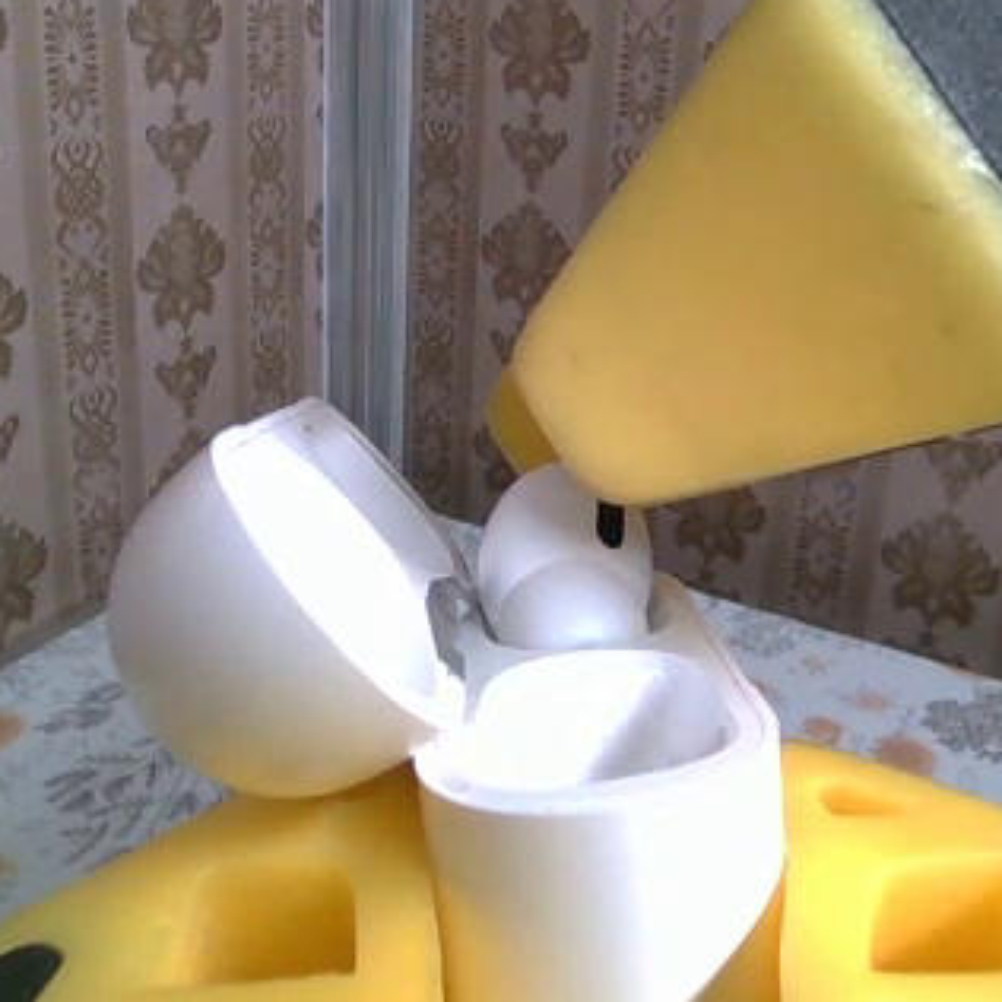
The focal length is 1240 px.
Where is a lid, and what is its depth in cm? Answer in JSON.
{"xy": [277, 569], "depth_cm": 6.2}
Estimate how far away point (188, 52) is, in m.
0.68
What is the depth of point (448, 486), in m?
0.87
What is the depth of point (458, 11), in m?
0.77
